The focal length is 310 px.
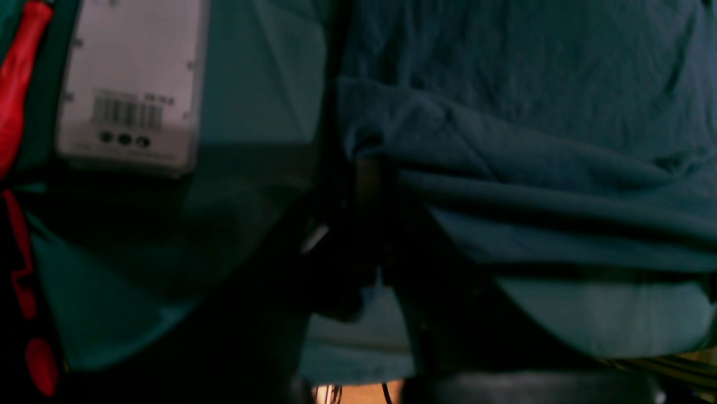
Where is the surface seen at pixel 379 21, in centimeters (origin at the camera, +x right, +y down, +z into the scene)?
(0.9, -10.7, 17.6)

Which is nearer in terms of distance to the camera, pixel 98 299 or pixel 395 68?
pixel 98 299

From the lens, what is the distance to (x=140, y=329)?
0.137 m

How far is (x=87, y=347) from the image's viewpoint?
0.128 meters

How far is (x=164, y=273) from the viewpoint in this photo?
0.467 feet

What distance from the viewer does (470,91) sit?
0.613 ft

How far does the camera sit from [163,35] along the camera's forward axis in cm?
13.1

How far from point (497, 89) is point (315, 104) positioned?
0.115 m

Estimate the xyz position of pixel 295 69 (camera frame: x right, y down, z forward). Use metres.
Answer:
(-0.038, -0.074, 0.165)

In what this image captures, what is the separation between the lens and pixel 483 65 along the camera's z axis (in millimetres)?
190

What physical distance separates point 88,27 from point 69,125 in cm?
4.1

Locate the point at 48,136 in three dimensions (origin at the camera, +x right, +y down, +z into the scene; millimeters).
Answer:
(-133, -29, 126)

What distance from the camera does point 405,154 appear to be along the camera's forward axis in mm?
168

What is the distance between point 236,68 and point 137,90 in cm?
4.6

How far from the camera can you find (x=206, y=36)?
0.480ft

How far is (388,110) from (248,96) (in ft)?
0.244

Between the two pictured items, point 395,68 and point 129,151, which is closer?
point 129,151

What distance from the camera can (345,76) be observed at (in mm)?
169

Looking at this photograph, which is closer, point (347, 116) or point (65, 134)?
point (65, 134)

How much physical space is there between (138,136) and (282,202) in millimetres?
68

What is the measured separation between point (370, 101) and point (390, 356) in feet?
0.468
